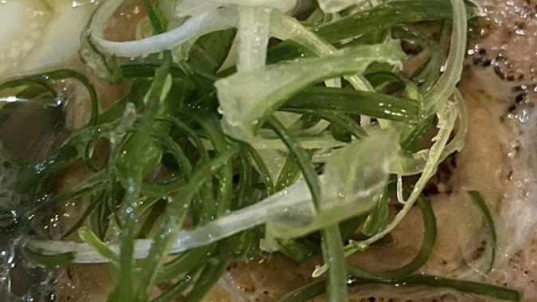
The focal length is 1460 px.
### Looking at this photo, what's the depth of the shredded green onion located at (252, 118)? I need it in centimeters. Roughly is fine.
about 18 centimetres

